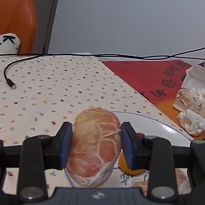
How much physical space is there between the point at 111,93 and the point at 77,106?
0.10 m

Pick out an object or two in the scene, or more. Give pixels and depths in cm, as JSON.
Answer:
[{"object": "peeled pomelo segment", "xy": [95, 144], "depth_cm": 13.4}]

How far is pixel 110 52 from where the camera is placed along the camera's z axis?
4.273 ft

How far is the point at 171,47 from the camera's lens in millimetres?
976

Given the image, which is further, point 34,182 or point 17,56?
point 17,56

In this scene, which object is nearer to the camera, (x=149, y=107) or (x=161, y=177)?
(x=161, y=177)

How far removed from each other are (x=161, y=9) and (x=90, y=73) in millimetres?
648

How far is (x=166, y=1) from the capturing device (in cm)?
95.0

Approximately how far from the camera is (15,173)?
24.9 centimetres

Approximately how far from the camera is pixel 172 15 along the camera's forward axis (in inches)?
37.09

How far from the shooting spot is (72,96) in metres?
0.44

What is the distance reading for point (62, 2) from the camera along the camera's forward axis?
1.65 meters

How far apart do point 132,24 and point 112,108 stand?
2.732 feet

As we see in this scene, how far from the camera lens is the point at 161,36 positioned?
1008 mm

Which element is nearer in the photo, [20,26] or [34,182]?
[34,182]

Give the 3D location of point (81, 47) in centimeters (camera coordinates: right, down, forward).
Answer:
(-14.8, -38.5, 152.3)

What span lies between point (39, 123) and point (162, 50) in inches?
32.58

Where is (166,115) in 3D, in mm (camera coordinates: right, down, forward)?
(137, 31, 468)
